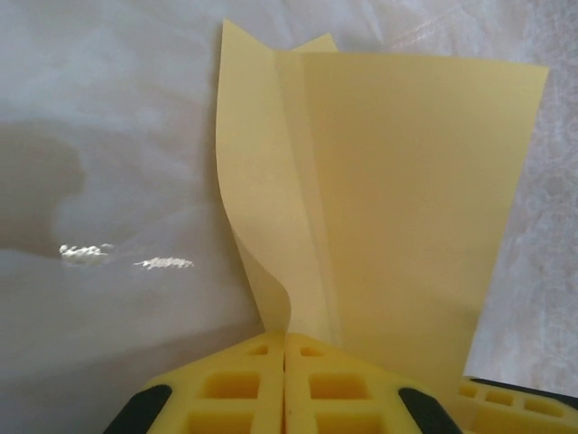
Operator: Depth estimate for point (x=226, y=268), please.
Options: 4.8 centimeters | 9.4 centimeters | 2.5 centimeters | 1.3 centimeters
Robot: 9.4 centimeters
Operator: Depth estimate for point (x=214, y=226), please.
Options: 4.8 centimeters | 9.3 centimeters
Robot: 9.3 centimeters
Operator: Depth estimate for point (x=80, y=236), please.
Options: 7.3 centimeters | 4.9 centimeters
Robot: 7.3 centimeters
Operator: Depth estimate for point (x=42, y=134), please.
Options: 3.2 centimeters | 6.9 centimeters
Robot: 6.9 centimeters
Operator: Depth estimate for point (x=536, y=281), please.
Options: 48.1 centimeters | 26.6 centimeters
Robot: 26.6 centimeters
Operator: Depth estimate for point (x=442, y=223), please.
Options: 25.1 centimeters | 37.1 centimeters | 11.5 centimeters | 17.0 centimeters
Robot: 11.5 centimeters
